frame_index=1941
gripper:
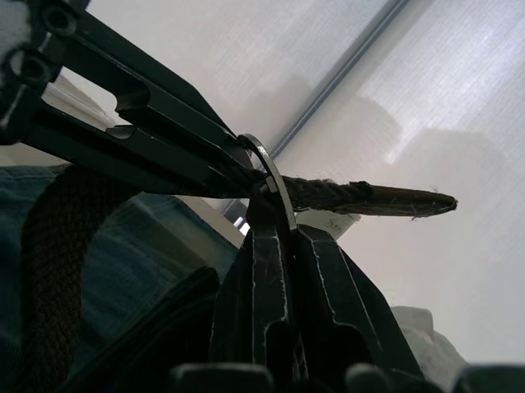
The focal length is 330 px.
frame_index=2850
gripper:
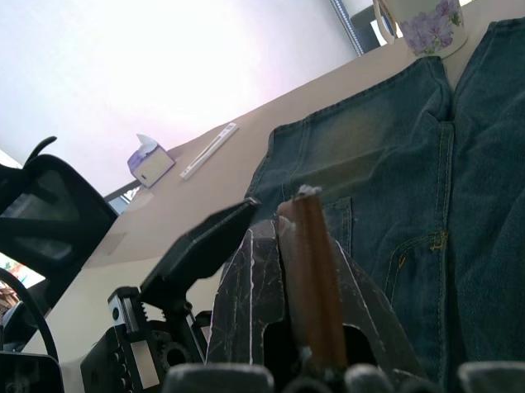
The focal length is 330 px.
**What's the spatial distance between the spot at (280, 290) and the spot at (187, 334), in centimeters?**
around 11.3 centimetres

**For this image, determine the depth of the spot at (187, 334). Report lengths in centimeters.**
around 15.9 centimetres

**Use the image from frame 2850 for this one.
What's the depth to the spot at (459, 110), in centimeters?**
around 30.8 centimetres

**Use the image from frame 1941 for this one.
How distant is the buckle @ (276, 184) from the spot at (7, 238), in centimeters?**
around 19.1 centimetres

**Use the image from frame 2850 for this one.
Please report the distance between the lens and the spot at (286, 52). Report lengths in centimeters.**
around 83.6 centimetres

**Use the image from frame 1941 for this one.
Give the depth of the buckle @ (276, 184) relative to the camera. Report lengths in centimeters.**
around 9.6 centimetres

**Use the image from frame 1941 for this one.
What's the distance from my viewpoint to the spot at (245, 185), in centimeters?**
around 10.4 centimetres

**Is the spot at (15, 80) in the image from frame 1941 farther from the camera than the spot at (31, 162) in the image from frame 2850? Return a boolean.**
false

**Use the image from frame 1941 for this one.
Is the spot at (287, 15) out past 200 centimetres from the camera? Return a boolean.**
false

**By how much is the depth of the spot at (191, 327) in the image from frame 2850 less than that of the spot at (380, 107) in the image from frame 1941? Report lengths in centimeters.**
66.4 centimetres

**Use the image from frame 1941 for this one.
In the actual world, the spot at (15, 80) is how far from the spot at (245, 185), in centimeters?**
around 6.3 centimetres

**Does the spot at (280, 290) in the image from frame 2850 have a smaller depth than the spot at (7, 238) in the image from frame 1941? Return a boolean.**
true

